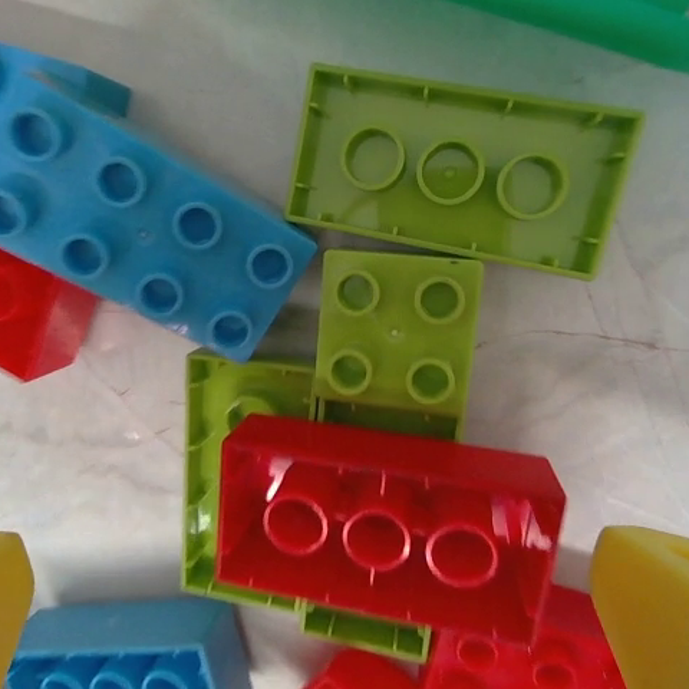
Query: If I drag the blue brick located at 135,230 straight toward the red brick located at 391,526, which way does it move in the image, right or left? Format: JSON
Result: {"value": "right"}
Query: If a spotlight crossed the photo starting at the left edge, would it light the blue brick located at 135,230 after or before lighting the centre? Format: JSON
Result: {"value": "before"}
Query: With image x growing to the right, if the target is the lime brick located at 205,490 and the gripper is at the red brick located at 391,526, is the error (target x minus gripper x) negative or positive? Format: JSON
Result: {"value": "negative"}
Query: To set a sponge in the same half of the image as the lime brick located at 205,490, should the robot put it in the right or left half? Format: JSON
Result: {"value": "left"}
